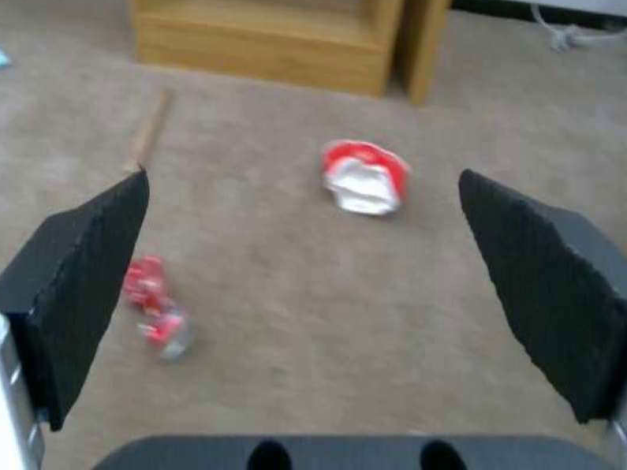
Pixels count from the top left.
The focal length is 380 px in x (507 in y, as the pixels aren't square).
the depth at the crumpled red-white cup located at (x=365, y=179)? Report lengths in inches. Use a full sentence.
From where the picture was taken, the crumpled red-white cup located at (x=365, y=179) is about 24.9 in away.

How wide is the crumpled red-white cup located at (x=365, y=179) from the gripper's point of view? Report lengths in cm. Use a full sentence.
From the image, the width of the crumpled red-white cup located at (x=365, y=179) is estimated at 14.5 cm.

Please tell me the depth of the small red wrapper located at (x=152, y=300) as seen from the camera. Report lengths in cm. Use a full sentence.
The small red wrapper located at (x=152, y=300) lies at roughly 48.2 cm from the camera.

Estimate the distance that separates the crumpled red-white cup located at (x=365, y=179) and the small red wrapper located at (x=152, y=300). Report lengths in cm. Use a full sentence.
Going straight from the crumpled red-white cup located at (x=365, y=179) to the small red wrapper located at (x=152, y=300) covers 36.0 cm.

